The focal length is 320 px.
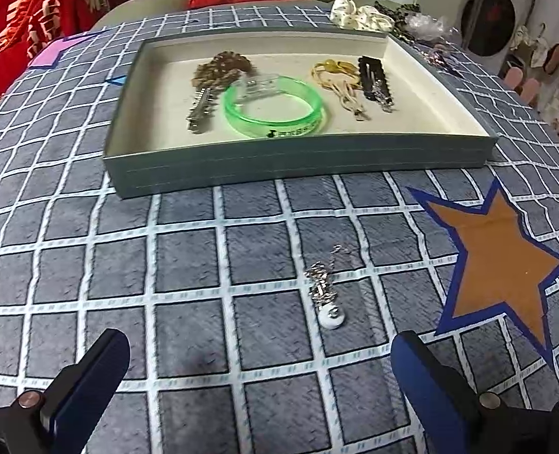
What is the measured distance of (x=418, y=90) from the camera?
0.30 m

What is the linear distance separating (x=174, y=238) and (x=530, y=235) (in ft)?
0.85

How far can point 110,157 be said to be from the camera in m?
0.16

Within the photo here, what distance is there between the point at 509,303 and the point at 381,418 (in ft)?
0.38

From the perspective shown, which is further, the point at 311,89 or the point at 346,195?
the point at 311,89

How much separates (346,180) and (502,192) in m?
0.14

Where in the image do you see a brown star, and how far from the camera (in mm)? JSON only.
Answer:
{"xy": [495, 263], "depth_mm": 177}

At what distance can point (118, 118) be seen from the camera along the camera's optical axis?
19.1 cm

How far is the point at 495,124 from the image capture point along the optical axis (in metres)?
0.29

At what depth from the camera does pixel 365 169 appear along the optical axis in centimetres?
21.2

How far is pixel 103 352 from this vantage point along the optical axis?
8.4 centimetres

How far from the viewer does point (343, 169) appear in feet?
0.68

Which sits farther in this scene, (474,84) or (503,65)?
(503,65)

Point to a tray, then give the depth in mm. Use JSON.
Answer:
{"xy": [297, 160], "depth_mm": 193}

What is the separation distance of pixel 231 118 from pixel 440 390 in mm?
214

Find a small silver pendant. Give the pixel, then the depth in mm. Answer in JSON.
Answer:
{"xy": [325, 291], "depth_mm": 158}

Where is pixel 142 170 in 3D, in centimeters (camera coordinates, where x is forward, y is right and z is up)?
(17.1, -7.9, 3.4)

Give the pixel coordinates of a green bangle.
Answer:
(274, 107)

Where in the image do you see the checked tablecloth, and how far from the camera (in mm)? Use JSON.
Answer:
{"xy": [194, 260], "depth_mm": 164}

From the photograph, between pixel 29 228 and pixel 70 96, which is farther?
pixel 70 96

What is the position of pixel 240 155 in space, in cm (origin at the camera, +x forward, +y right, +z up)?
(17.9, -2.2, 4.1)

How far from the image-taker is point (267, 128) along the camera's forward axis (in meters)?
0.21
